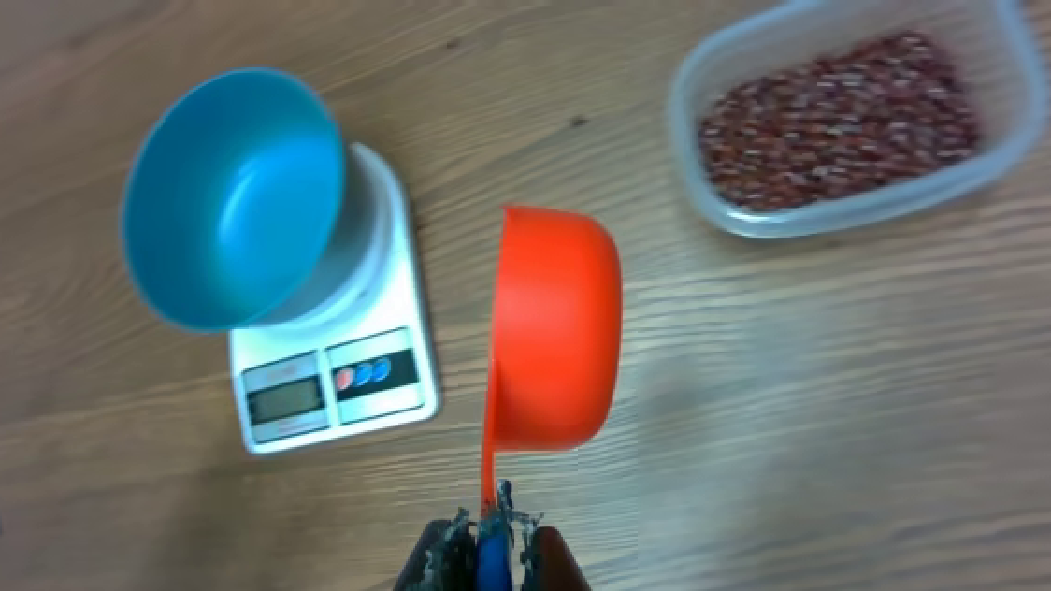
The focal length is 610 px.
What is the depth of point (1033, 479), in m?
0.307
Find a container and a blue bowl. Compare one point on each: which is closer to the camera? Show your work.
Container: pixel (806, 28), depth ≈ 31.8 cm
Blue bowl: pixel (232, 199), depth ≈ 44.2 cm
Depths: 31.8 < 44.2
Closer: container
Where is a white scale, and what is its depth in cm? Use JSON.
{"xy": [333, 371], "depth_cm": 42.2}
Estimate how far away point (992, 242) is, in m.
0.329
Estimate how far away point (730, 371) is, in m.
0.360
